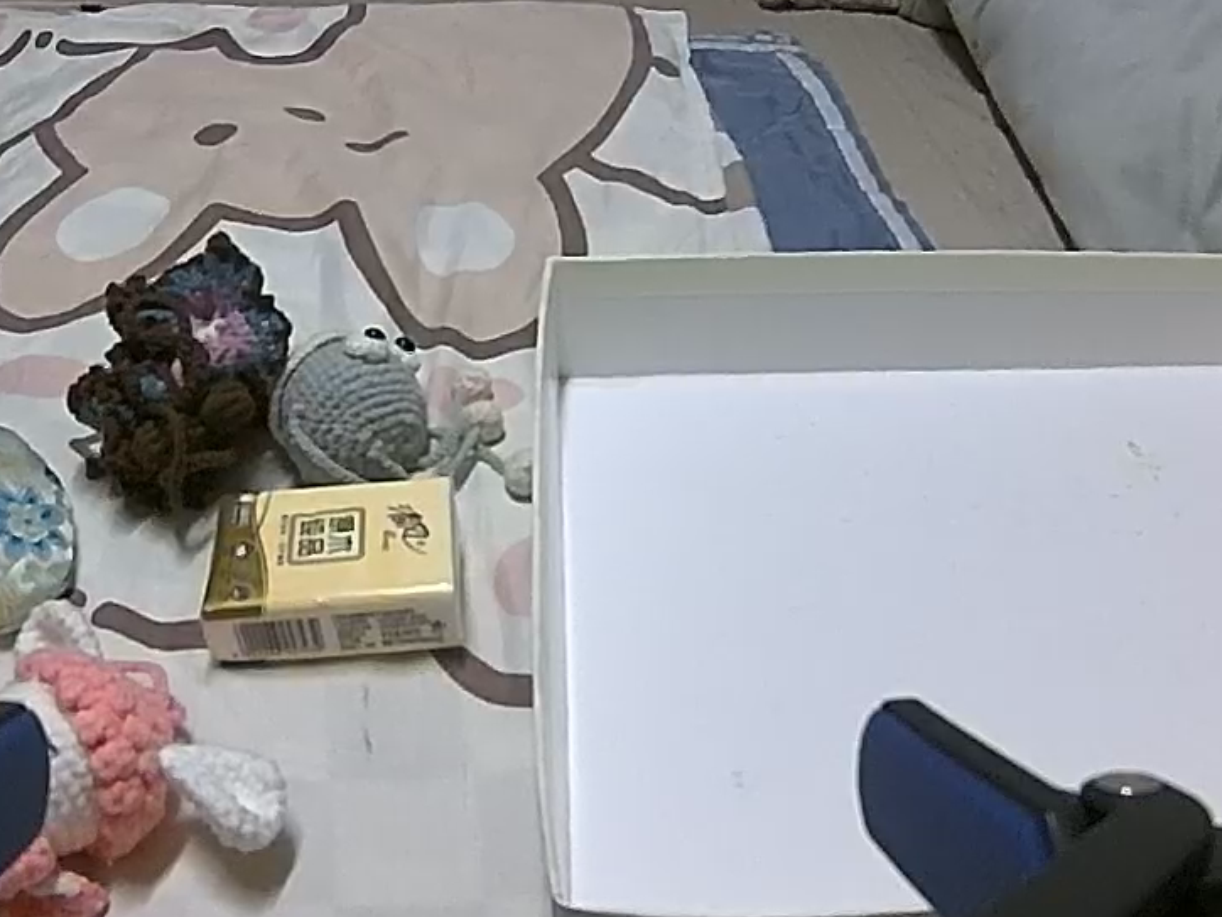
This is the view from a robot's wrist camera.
Give an estimate of the overall length of the dark crochet toy near (179, 390). (in cm)
9.6 cm

What width must the gripper clear to close on the dark crochet toy near (179, 390)? (in cm)
5.8 cm

closer one? the pink doll near (113, 725) / the dark crochet toy near (179, 390)
the pink doll

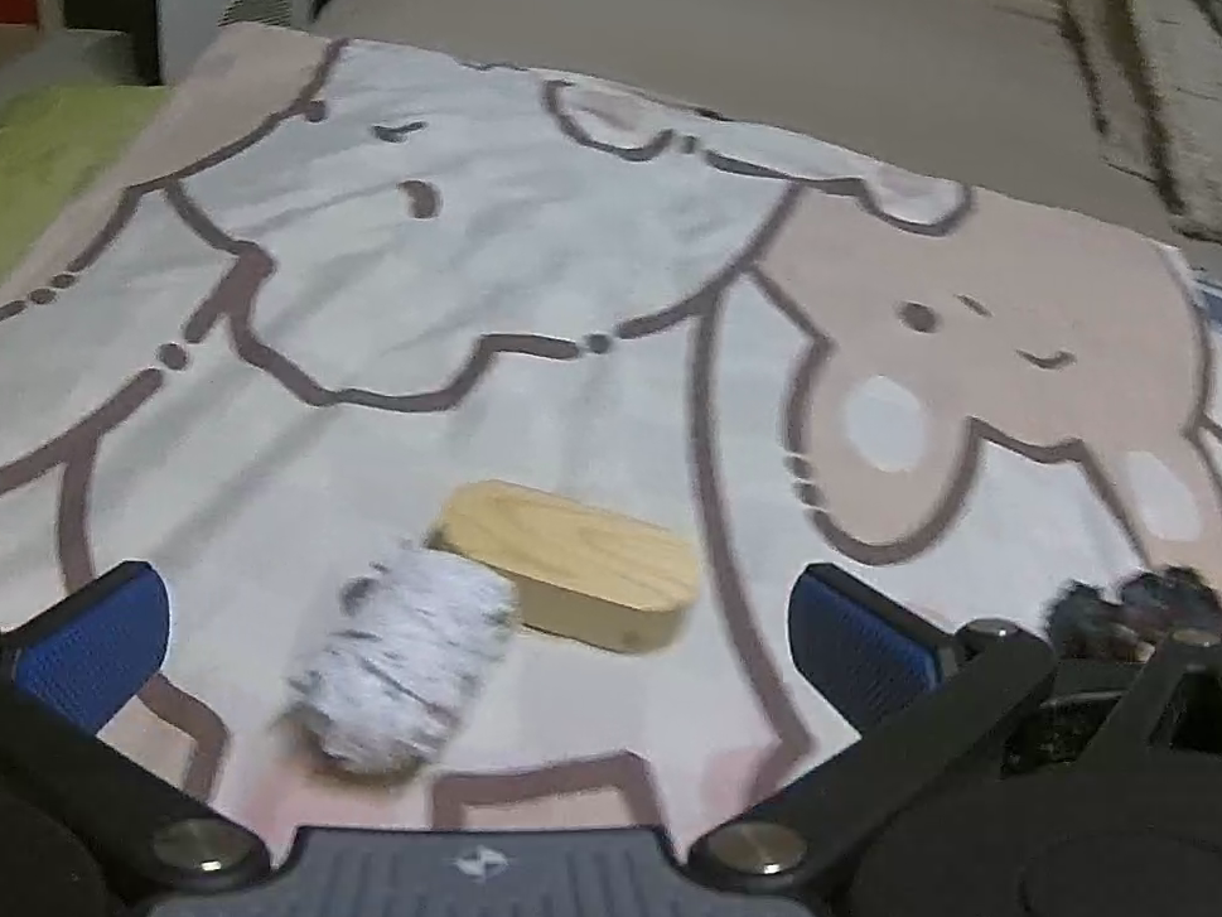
Give an estimate of the overall length of the wooden block near (603, 578). (in cm)
8.9 cm

closer one? the wooden block near (603, 578) / the pillow near (1212, 139)
the wooden block

